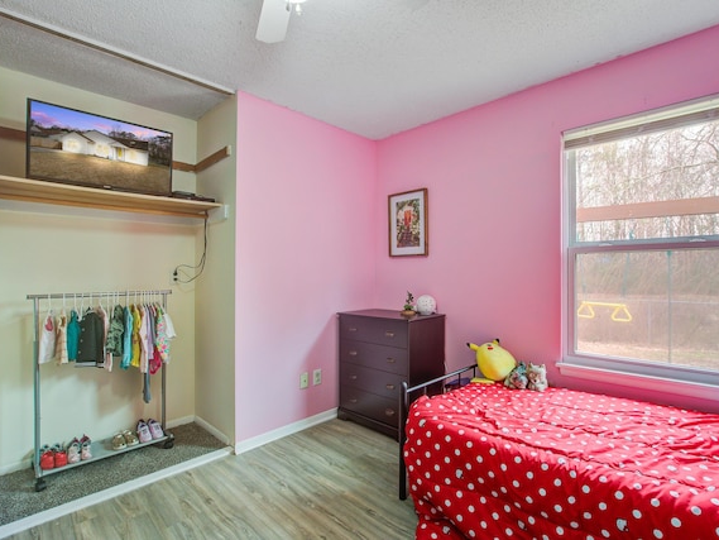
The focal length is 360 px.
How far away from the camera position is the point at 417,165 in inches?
126

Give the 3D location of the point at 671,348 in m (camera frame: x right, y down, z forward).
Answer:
(1.79, 0.45, 2.05)

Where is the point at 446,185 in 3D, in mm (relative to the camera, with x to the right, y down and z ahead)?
(722, -699, 2990)

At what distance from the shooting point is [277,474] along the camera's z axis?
230 cm

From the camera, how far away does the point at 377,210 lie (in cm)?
358

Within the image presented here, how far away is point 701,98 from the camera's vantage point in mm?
1892

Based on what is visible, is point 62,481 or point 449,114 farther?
point 449,114

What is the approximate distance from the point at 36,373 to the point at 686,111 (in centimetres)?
402

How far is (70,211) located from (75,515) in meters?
1.85

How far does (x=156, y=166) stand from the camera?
8.29 ft

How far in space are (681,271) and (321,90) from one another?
8.25 feet

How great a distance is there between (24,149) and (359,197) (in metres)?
2.41

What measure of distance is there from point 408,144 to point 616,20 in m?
1.70

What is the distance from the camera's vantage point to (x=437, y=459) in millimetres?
1767

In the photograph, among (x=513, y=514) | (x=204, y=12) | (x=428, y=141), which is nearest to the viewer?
(x=513, y=514)

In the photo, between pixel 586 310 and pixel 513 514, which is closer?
pixel 513 514

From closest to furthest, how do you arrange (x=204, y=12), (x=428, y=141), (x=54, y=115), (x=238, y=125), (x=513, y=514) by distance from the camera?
(x=513, y=514) < (x=204, y=12) < (x=54, y=115) < (x=238, y=125) < (x=428, y=141)

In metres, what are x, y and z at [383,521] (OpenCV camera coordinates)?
(0.12, 1.28, 1.84)

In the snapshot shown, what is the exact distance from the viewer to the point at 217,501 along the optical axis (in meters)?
2.04

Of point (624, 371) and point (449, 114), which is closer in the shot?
point (624, 371)

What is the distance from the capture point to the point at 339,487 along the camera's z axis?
2145 mm

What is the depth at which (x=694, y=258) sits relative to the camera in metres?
1.98

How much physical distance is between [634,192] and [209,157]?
118 inches
